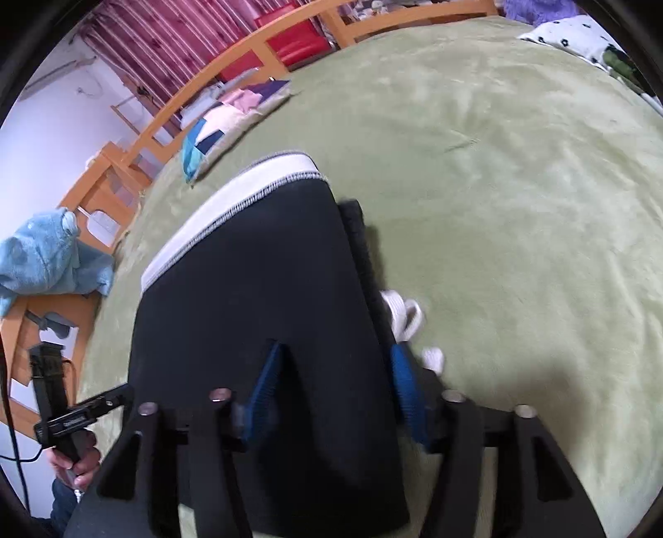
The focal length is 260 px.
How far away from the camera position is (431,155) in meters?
0.211

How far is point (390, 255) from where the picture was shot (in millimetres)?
180

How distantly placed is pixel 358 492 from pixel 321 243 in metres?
0.127

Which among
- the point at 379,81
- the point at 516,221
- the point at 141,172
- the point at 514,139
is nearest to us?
the point at 516,221

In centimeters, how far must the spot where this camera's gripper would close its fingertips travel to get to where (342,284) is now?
3.5

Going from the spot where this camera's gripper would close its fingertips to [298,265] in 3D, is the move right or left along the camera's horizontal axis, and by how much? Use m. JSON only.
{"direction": "left", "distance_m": 0.023}

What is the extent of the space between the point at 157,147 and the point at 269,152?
924mm

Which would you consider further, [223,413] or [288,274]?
[288,274]

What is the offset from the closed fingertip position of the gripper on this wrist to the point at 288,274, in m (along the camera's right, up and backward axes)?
(-0.029, 0.041, -0.016)

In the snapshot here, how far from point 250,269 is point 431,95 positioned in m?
0.332

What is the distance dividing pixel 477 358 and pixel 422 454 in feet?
0.198

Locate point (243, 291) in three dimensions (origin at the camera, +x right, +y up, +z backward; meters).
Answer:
(-0.061, -0.007, -0.159)

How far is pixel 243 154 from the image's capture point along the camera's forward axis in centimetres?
45.7

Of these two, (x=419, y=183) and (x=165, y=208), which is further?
(x=165, y=208)

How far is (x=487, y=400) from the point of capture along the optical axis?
10.7 centimetres

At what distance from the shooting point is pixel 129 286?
475mm

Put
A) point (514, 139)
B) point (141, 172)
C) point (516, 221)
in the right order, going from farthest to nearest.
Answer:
point (141, 172) > point (514, 139) > point (516, 221)

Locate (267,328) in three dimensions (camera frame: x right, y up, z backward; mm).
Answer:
(-39, -26, -138)

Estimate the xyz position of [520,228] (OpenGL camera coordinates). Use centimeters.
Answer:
(12.6, 3.7, -13.9)

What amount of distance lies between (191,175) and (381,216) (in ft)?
1.738

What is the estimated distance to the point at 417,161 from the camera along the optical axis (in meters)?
0.216

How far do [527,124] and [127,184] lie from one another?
1494 millimetres

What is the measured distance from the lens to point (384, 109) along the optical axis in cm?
29.7

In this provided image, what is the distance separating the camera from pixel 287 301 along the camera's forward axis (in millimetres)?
138

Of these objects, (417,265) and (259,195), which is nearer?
(417,265)

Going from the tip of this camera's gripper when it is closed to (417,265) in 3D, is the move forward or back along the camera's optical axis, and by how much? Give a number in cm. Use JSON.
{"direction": "forward", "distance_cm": 3.7}

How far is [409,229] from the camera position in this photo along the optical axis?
0.600 ft
